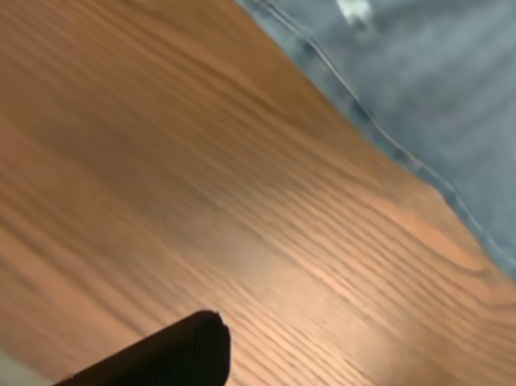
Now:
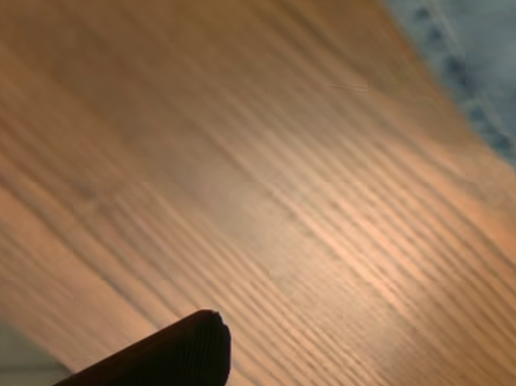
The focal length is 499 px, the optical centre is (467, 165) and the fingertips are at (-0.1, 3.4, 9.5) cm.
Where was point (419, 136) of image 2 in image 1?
[343, 163]
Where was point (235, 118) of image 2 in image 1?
[210, 171]
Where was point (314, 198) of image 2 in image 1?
[276, 222]
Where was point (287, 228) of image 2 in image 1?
[258, 249]
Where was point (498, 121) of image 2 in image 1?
[392, 139]
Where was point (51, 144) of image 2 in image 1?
[78, 217]
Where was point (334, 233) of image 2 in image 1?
[293, 246]
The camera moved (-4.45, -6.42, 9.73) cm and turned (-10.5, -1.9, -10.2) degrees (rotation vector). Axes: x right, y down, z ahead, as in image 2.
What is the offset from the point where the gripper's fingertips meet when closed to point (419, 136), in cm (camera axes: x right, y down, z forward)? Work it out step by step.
Same point in image 1: (343, 163)
Lens distortion: small
Without the rotation = (343, 163) rotated by (10.5, 1.9, 10.2) degrees = (368, 50)
Parallax in y = 50 − 136 = -86 px
Pixels from centre = 50 − 165 = -115 px
Depth = (focal length × move down − pixels from centre × move ahead) / parallax = (499 × (-6.42) − (-115) × 9.73) / (-86) = (-3203.58 − (-1118.95)) / (-86) = -2084.63 / (-86) = 24.2 cm
Right of the camera = (x − centre x) × depth / focal length = (419 − 467) × 24.2 / 499 = -2.3 cm
Down from the camera = (y − centre y) × depth / focal length = (136 − 165) × 24.2 / 499 = -1.4 cm
From the fingertips = (right, down, depth) − fingertips = (-2.3, -1.4, 24.2) − (-0.1, 3.4, 9.5) = (-2.2, -4.8, 14.7) cm
Between the fingers? no
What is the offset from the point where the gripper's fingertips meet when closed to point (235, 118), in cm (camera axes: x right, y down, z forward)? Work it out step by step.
Same point in image 1: (210, 171)
Lens distortion: small
Without the rotation = (210, 171) rotated by (10.5, 1.9, 10.2) degrees = (236, 35)
Parallax in y = 35 − 118 = -83 px
Pixels from centre = 35 − 165 = -130 px
Depth = (focal length × move down − pixels from centre × move ahead) / parallax = (499 × (-6.42) − (-130) × 9.73) / (-83) = (-3203.58 − (-1264.9)) / (-83) = -1938.68 / (-83) = 23.4 cm
Right of the camera = (x − centre x) × depth / focal length = (235 − 467) × 23.4 / 499 = -10.9 cm
Down from the camera = (y − centre y) × depth / focal length = (118 − 165) × 23.4 / 499 = -2.2 cm
From the fingertips = (right, down, depth) − fingertips = (-10.9, -2.2, 23.4) − (-0.1, 3.4, 9.5) = (-10.8, -5.6, 13.9) cm
Between the fingers? no
